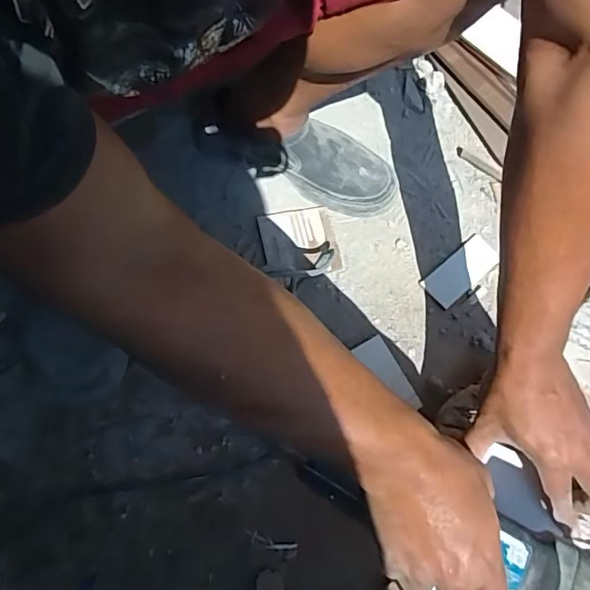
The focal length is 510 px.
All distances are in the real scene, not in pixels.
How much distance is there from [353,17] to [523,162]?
0.531ft

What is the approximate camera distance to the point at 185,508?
54.6 cm

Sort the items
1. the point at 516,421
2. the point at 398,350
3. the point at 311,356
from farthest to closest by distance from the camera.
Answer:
the point at 398,350, the point at 516,421, the point at 311,356

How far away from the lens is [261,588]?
51.8 centimetres

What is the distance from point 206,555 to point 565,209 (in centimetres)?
45.1

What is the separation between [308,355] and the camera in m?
0.312

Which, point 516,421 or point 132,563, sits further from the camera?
point 132,563

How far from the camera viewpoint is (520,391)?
42.4 cm

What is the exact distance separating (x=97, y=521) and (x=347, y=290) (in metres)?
0.357

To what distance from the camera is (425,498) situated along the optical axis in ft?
1.191

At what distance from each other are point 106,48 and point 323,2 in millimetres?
183

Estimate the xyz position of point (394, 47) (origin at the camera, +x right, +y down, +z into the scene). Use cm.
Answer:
(7.7, -19.0, 37.3)

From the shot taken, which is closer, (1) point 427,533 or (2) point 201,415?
(1) point 427,533

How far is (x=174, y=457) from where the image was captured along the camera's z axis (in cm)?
56.2

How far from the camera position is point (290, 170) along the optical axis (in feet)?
2.039

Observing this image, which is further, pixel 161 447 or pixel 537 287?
pixel 161 447

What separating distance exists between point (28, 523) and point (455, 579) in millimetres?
415

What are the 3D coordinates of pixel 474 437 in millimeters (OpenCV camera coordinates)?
(158, 121, 463)

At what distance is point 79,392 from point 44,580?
0.172 m

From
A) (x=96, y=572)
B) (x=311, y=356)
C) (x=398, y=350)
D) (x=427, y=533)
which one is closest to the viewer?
(x=311, y=356)

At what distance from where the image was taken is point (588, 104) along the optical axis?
0.291m

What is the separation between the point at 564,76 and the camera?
0.972ft

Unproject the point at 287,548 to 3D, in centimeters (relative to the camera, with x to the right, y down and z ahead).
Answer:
(-0.6, 24.1, 52.8)
